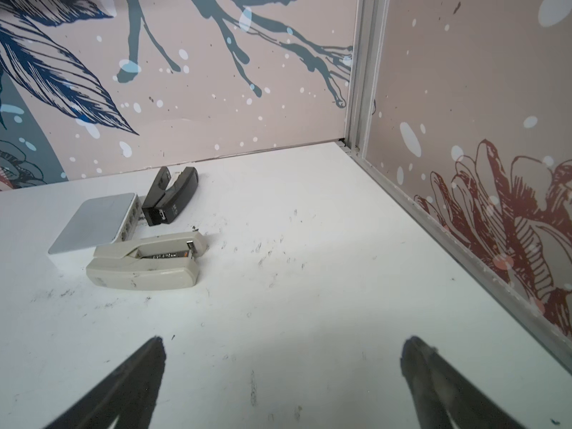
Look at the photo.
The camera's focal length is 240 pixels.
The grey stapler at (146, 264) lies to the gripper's left.
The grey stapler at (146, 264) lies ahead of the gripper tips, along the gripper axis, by five inches.
